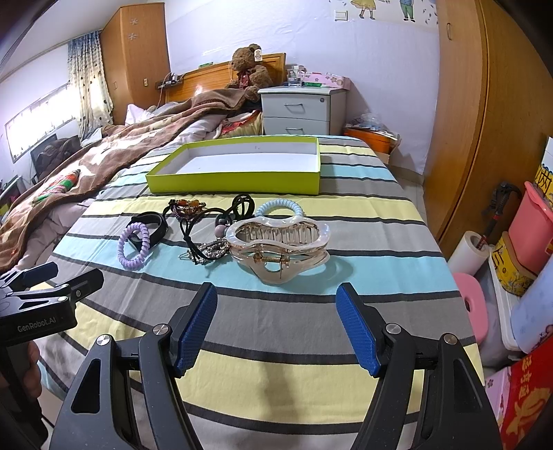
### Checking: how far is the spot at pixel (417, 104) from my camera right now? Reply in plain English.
Roughly 95.4 cm from the viewpoint.

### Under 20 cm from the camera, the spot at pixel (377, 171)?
No

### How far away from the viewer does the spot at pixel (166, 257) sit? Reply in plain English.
The camera is 20.7 cm from the spot at pixel (166, 257).

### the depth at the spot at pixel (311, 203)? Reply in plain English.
The spot at pixel (311, 203) sits about 26.1 cm away.

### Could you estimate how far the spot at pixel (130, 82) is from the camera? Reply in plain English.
Around 136.2 cm.

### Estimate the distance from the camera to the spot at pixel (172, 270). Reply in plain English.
The spot at pixel (172, 270) sits about 19.3 cm away.

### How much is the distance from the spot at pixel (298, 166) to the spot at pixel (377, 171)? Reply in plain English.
Somewhere around 13.7 cm.

